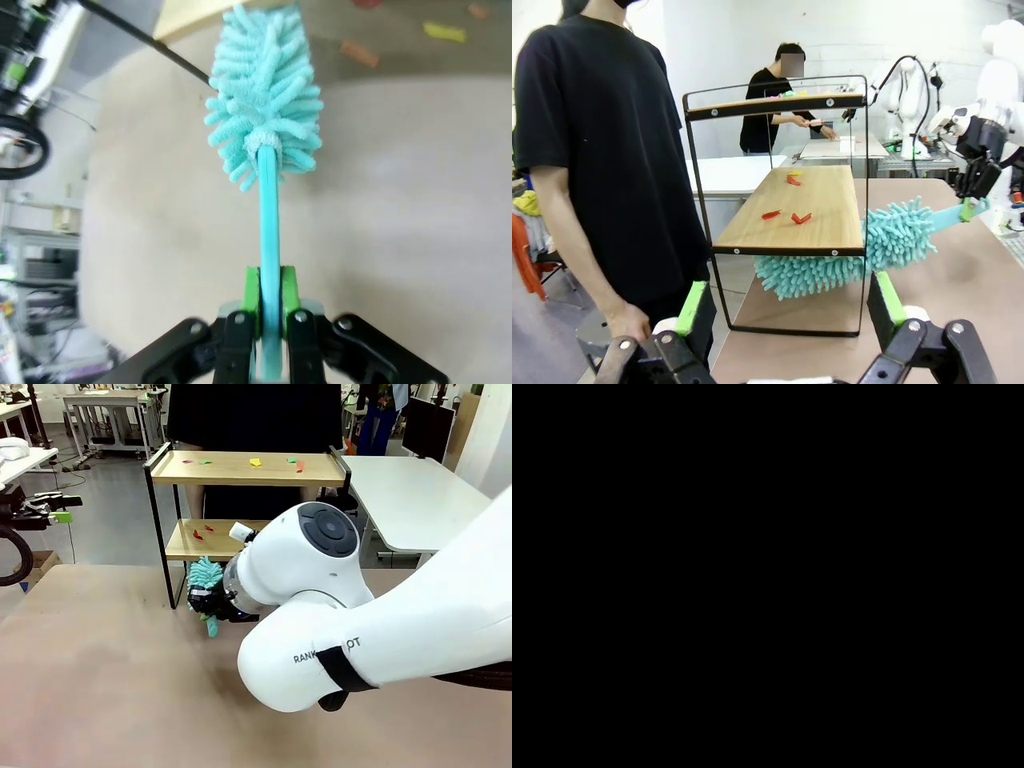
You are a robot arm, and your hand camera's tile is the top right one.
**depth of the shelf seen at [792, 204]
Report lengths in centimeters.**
48.9 centimeters

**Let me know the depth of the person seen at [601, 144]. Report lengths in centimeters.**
42.3 centimeters

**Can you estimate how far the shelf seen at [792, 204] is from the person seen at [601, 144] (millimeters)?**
347 millimeters

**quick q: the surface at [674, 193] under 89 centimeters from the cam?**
yes

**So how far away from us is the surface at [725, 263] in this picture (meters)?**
2.328 meters

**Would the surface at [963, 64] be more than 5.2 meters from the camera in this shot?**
no

